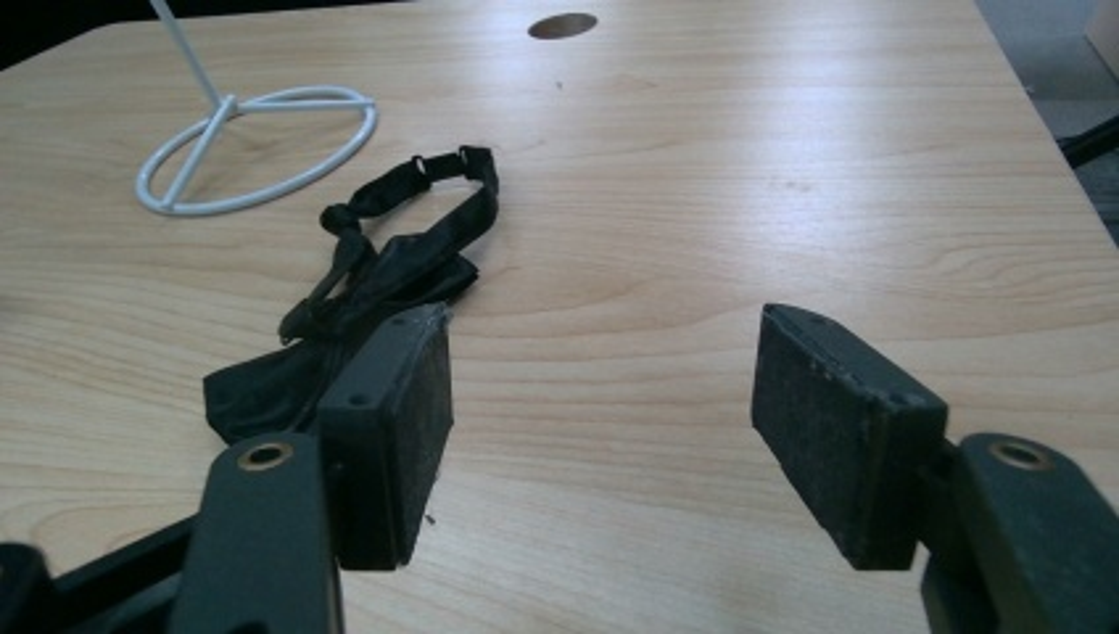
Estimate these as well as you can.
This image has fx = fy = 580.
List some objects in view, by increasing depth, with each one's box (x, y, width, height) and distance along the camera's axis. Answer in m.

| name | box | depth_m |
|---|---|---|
| black bow tie | [203, 148, 296, 296] | 0.187 |
| white wire stand | [135, 0, 242, 217] | 0.375 |

